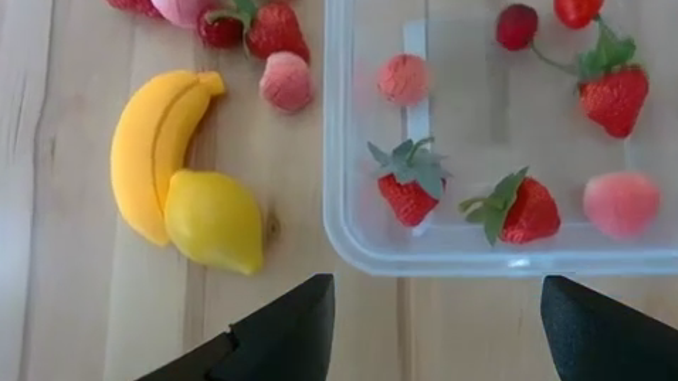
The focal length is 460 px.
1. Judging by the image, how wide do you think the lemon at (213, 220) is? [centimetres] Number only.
4.6
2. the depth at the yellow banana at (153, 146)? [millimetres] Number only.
233
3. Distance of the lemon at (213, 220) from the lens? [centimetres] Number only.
21.9
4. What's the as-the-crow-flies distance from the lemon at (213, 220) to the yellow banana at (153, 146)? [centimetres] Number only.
5.4
